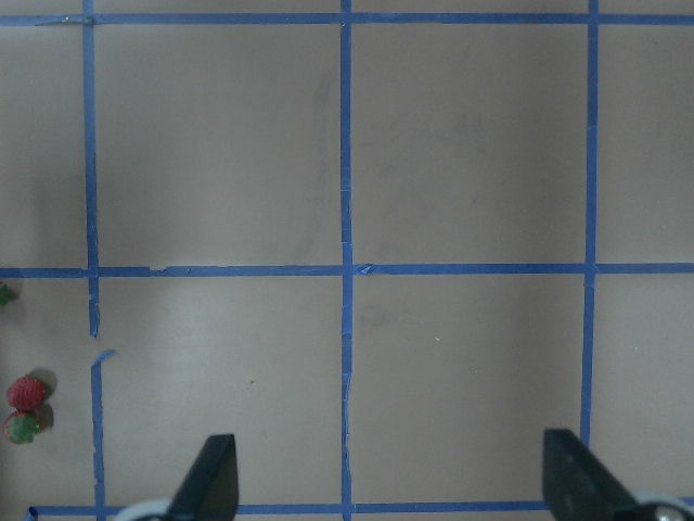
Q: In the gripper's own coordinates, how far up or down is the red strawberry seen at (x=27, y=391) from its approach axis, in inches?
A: down: 3.7
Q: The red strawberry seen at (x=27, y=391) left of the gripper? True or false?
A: True.
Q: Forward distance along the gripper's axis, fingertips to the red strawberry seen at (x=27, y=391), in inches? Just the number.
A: 11.7
